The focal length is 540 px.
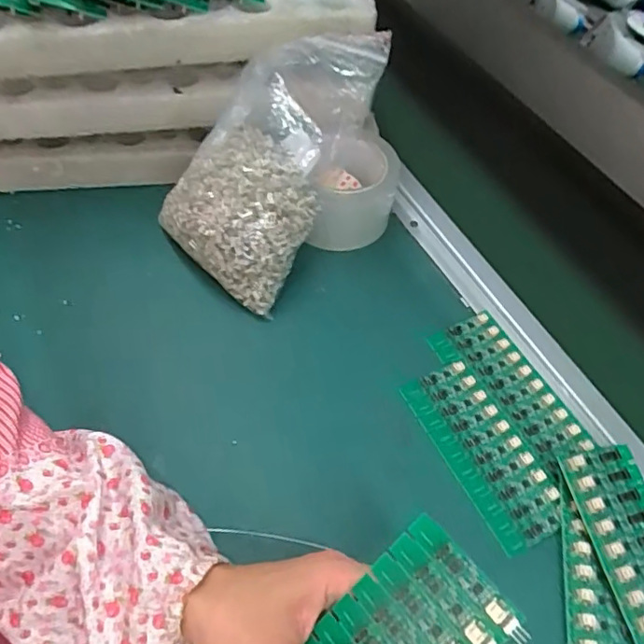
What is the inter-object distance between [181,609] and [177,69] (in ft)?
1.339

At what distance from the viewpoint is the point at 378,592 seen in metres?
0.267

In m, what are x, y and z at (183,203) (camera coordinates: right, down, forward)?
(-0.113, -0.096, 0.437)

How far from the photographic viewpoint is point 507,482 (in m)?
0.379

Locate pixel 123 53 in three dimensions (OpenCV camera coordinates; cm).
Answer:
(-15.8, -21.4, 42.8)

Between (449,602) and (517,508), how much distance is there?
0.137m

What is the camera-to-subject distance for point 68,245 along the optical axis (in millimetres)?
493

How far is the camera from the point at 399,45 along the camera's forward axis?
1.815ft

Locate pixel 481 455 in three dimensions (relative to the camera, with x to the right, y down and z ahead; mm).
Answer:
(116, 97, 390)

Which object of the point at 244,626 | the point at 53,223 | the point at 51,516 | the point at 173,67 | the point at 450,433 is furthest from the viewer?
the point at 53,223

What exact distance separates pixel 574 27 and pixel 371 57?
1.957ft

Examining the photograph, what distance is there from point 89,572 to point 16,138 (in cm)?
38.4

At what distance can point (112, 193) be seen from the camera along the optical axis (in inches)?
20.58

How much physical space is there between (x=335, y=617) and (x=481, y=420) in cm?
19.0

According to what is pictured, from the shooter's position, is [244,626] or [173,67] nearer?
[244,626]

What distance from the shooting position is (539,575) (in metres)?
0.345

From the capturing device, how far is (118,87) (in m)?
0.459

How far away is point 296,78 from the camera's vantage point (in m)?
0.408

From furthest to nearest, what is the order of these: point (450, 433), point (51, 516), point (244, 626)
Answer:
point (450, 433) > point (51, 516) > point (244, 626)

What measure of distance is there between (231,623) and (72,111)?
423mm

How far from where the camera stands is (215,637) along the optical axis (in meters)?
0.259

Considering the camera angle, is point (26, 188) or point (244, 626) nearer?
point (244, 626)

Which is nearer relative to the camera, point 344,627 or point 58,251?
point 344,627
